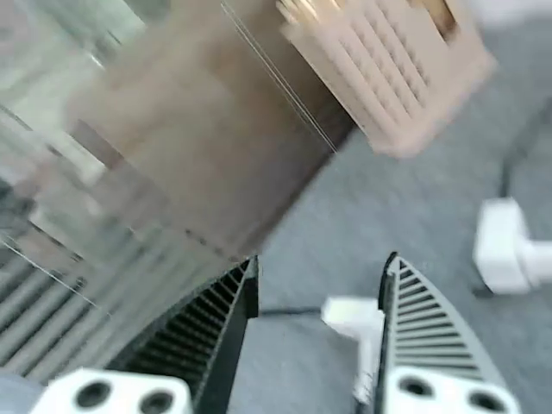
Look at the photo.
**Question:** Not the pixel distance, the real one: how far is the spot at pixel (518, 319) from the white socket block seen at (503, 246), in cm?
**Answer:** 4.1 cm

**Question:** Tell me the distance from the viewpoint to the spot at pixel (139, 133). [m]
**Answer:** 0.538 m

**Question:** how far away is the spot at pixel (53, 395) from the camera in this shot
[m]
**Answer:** 0.070 m

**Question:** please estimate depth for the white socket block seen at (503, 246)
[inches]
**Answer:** 8.3 in

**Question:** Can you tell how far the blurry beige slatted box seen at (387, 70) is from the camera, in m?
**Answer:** 0.339 m

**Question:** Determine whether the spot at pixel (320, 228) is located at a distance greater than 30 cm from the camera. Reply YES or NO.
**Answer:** YES

